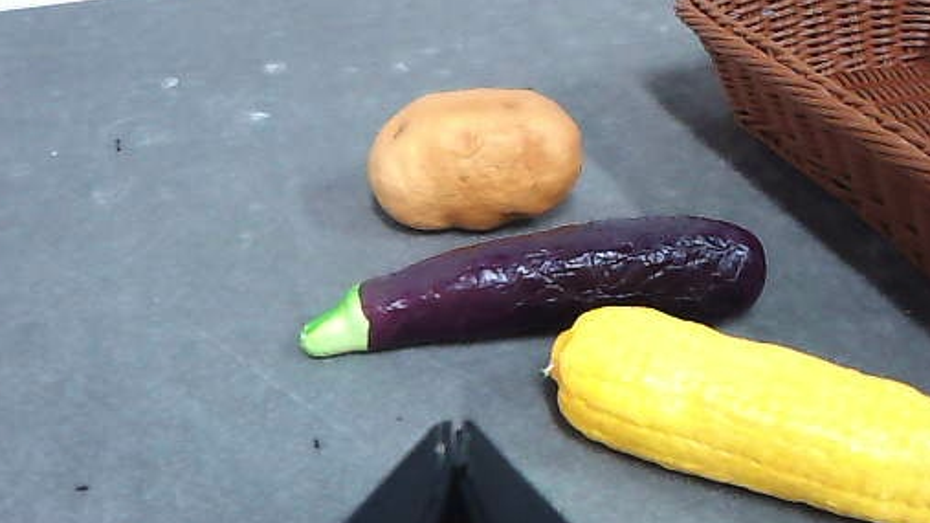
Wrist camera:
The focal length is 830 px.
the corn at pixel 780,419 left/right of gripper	right
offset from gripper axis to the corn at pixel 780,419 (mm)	right by 89, then down by 43
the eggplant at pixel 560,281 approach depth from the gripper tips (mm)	159
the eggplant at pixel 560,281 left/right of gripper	right
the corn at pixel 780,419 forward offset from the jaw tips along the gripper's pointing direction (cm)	8
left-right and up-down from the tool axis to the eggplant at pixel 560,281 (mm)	right by 37, then down by 31
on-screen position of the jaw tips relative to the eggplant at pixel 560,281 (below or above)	below
